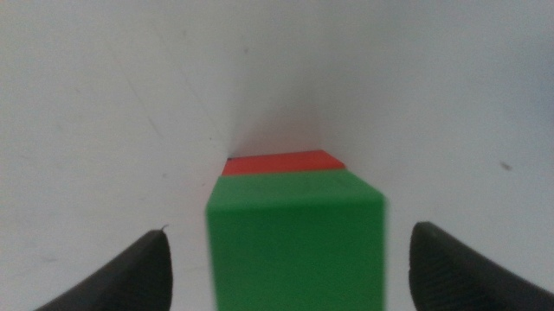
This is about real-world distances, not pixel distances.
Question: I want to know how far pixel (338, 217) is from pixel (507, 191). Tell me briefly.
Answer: Approximately 13.7 centimeters.

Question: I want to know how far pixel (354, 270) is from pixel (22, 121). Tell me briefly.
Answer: Approximately 17.6 centimeters.

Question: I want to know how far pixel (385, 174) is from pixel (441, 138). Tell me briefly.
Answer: Approximately 3.5 centimeters.

